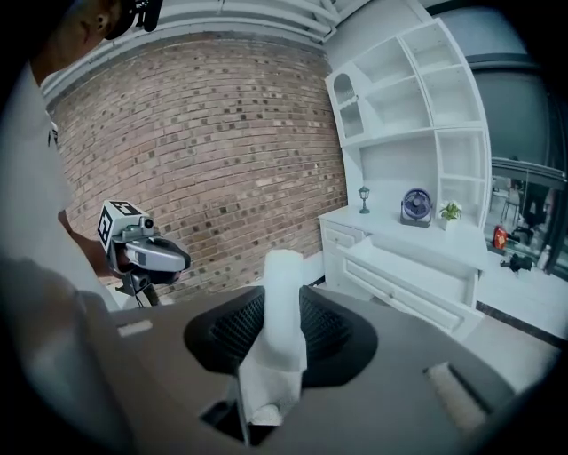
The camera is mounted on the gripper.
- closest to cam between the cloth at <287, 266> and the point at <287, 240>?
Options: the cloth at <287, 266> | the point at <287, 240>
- the cloth at <287, 266>
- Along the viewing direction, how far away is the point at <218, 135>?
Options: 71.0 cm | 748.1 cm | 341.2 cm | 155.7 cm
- 71.0 cm
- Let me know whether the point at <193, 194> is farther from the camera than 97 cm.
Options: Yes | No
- No
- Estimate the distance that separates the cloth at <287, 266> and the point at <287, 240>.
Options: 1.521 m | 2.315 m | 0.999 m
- 0.999 m
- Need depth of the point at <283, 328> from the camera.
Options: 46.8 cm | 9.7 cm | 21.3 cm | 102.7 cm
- 9.7 cm
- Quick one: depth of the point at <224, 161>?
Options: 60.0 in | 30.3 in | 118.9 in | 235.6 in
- 30.3 in
